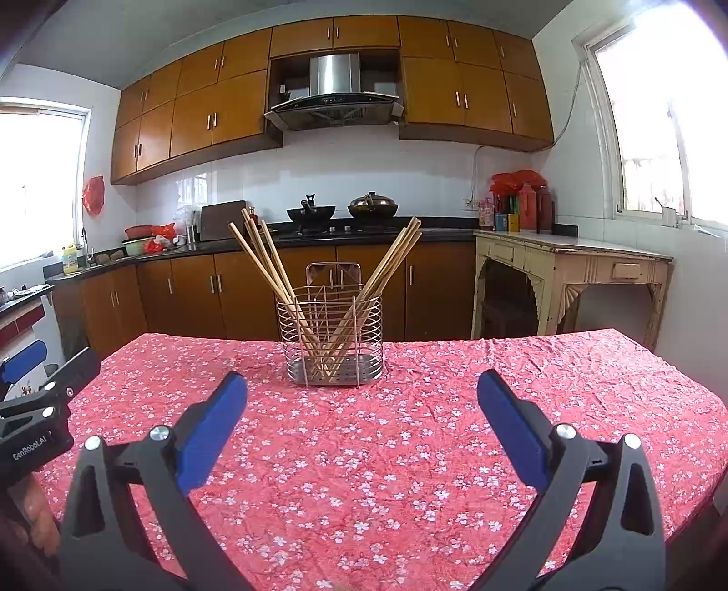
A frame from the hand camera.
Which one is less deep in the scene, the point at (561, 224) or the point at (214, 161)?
the point at (561, 224)
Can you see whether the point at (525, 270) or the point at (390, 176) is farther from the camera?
the point at (390, 176)
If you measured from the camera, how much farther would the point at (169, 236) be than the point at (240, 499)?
1.70m
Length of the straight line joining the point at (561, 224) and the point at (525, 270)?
1.13m
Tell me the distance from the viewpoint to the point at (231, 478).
0.21m
